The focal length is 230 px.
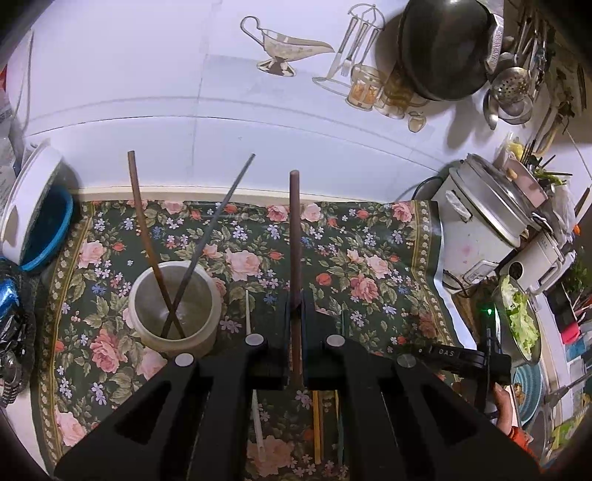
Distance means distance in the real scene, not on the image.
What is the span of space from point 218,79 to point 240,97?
44mm

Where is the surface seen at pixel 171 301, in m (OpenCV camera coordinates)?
(-0.135, 0.068, 0.213)

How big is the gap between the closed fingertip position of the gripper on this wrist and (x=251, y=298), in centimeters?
19.7

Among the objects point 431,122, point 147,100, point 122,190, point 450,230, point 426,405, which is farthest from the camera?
point 450,230

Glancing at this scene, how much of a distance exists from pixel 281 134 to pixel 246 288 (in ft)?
0.795

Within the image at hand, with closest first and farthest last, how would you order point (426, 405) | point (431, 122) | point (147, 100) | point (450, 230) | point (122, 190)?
point (426, 405), point (147, 100), point (122, 190), point (431, 122), point (450, 230)

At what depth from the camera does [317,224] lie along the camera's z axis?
45.1 centimetres

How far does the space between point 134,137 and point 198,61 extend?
5.88 inches

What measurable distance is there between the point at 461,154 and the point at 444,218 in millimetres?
208

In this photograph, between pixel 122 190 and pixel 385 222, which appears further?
pixel 385 222

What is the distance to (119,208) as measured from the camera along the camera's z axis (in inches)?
12.42

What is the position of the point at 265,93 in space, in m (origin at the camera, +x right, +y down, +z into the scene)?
(-0.045, -0.206, 0.275)

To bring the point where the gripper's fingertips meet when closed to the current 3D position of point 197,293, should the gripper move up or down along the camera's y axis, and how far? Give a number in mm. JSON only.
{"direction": "down", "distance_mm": 24}

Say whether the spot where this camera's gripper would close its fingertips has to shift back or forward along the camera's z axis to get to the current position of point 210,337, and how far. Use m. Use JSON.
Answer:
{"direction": "forward", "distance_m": 0.053}

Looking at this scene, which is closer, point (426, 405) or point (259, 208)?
point (426, 405)

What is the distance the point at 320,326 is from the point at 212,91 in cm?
31.6

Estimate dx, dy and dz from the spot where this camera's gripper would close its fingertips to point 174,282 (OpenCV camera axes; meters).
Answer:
(-0.127, 0.012, 0.079)

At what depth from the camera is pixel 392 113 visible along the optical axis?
338 millimetres

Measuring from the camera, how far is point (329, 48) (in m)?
0.234

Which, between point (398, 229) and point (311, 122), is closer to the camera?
point (311, 122)

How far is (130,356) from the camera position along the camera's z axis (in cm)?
19.4

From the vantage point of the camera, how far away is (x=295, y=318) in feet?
0.355

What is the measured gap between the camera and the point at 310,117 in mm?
322

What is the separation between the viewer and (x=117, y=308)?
0.225 metres

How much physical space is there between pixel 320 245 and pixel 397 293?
0.587ft

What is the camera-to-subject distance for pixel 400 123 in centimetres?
35.8

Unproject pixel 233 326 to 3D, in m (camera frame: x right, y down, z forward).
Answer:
(-0.083, 0.116, 0.274)
